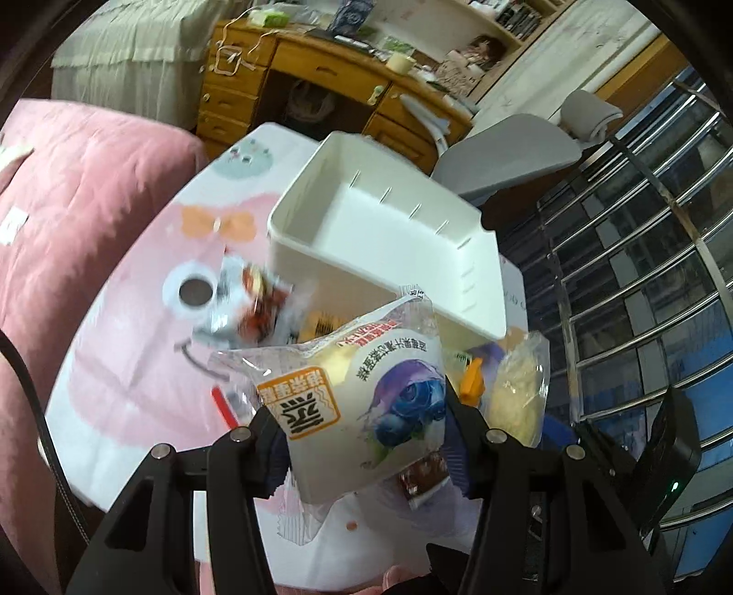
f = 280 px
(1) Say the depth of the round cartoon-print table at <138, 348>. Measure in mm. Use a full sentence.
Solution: The depth of the round cartoon-print table at <138, 348> is 223 mm.
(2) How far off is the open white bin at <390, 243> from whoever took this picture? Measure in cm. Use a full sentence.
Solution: From the viewpoint of this photo, the open white bin at <390, 243> is 43.9 cm away.
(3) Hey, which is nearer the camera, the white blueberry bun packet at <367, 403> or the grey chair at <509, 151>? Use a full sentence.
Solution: From the camera's viewpoint, the closer of the white blueberry bun packet at <367, 403> and the grey chair at <509, 151> is the white blueberry bun packet.
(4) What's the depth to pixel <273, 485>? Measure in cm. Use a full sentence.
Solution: From where the picture was taken, pixel <273, 485> is about 6.7 cm away.
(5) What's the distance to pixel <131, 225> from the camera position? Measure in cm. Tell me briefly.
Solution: The camera sees pixel <131, 225> at a depth of 42.9 cm.
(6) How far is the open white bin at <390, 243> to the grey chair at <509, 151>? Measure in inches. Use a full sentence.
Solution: Measured point to point, the open white bin at <390, 243> and the grey chair at <509, 151> are 19.0 in apart.
